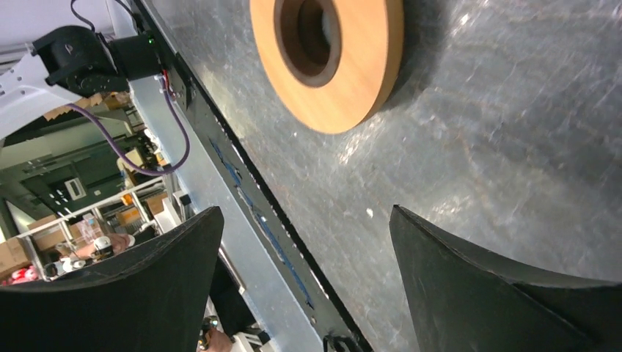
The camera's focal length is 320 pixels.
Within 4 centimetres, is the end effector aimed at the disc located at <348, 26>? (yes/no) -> no
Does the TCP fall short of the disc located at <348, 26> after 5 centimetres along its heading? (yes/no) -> yes
